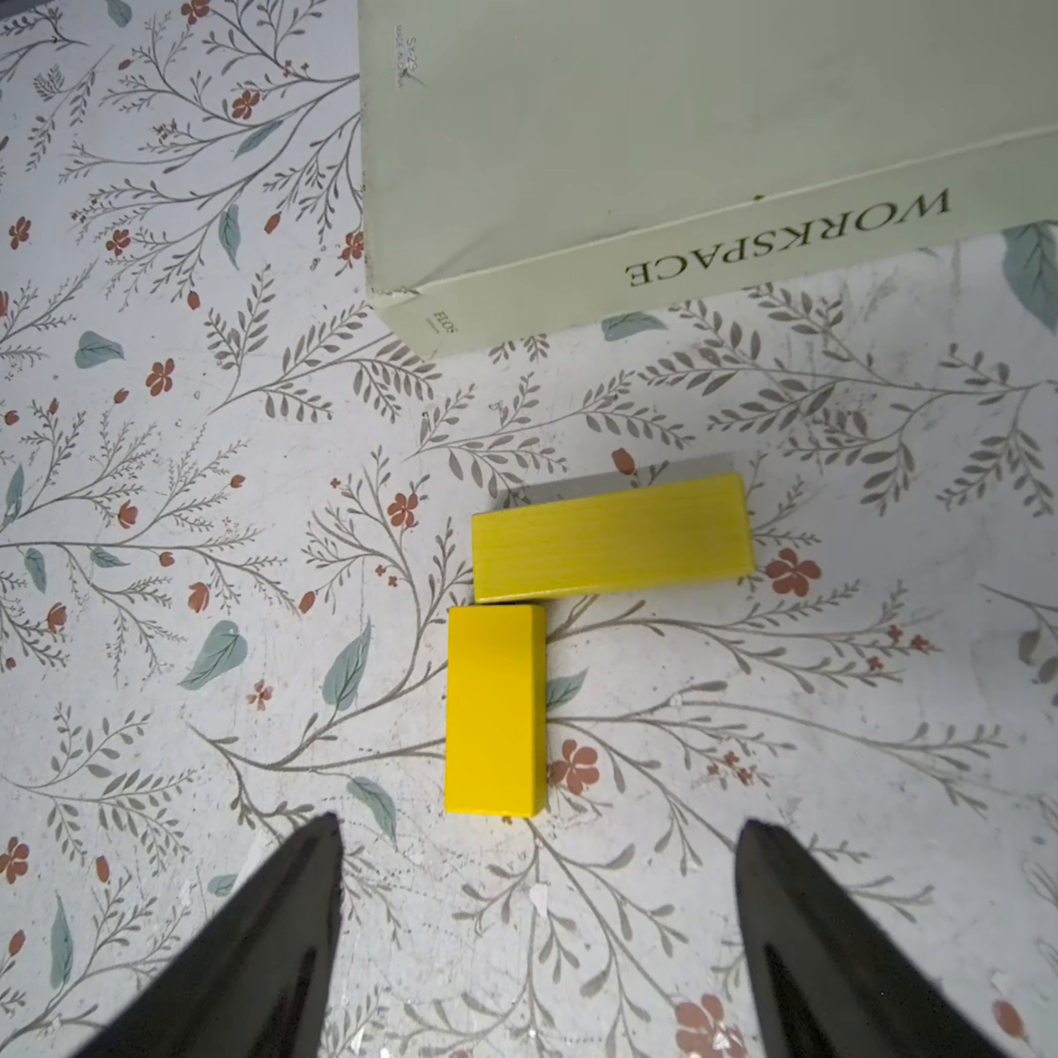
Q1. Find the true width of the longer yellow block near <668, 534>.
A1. 0.029 m.

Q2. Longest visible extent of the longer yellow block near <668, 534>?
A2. 0.089 m.

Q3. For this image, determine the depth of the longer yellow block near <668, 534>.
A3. 0.185 m.

